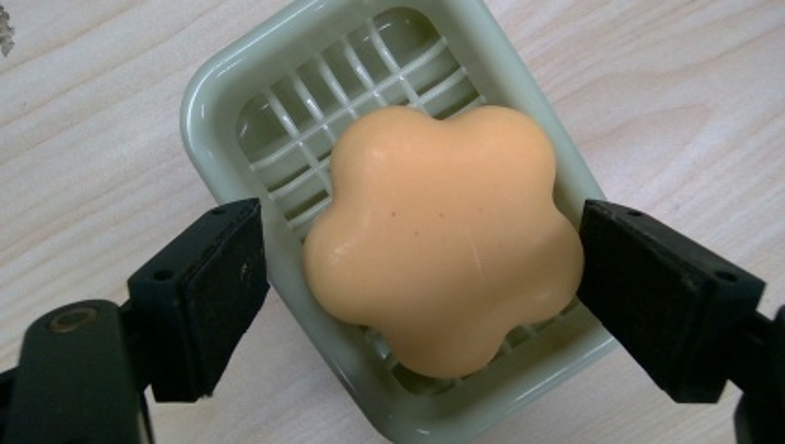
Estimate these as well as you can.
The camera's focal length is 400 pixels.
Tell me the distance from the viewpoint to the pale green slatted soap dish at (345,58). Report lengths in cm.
11.7 cm

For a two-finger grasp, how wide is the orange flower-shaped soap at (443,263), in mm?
58 mm

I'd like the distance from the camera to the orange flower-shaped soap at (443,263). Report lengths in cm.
8.8 cm

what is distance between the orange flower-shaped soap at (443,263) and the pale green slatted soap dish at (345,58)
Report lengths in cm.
6.9 cm

